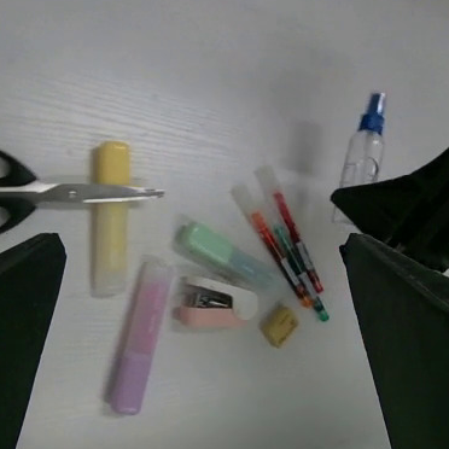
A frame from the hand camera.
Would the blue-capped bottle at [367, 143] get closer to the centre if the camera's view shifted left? no
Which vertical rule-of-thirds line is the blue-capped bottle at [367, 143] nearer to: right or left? right
